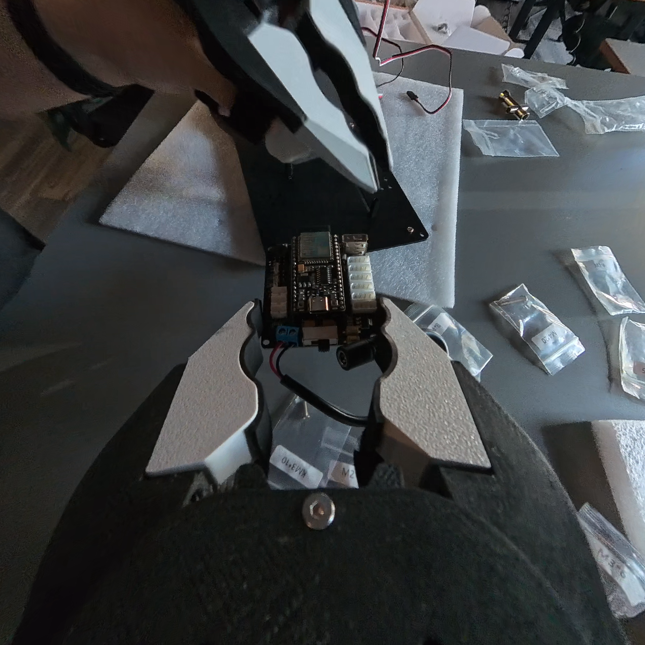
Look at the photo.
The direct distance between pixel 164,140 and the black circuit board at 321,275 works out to 23.9 centimeters.
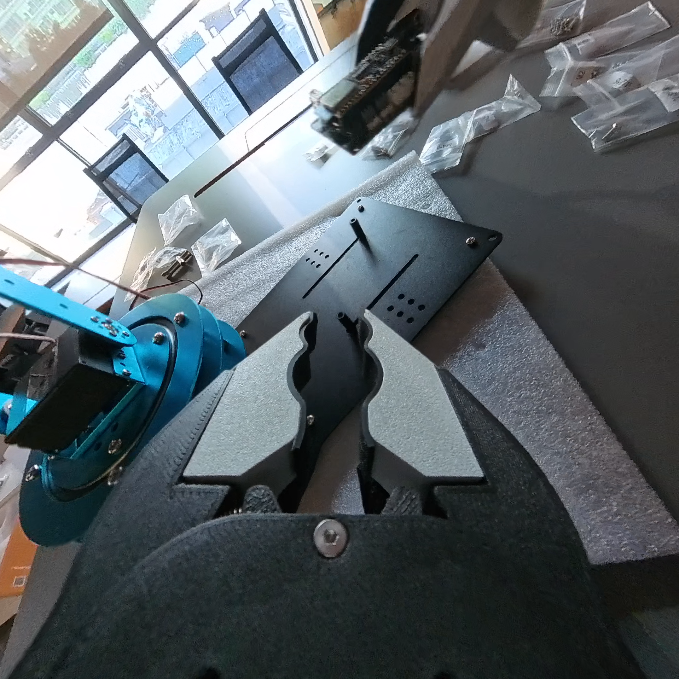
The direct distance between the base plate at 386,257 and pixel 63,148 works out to 403.1 centimeters.
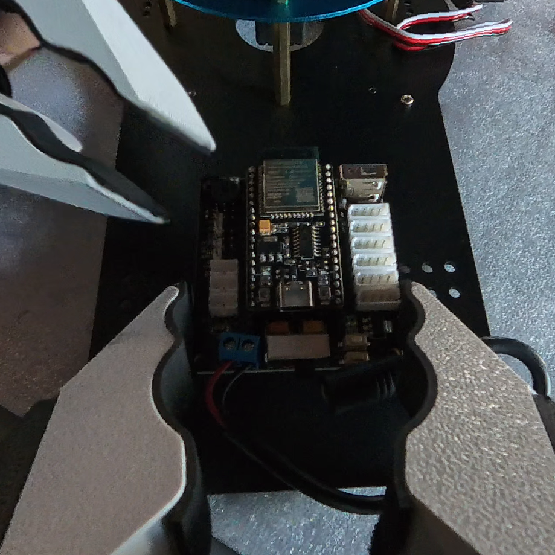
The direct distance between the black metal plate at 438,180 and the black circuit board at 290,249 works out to 8.1 centimeters.
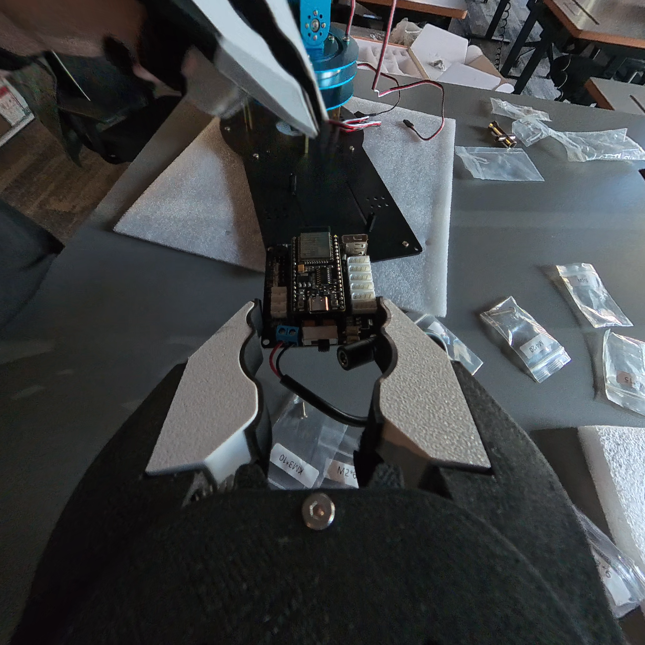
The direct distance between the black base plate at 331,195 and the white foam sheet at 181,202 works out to 13.7 centimeters.
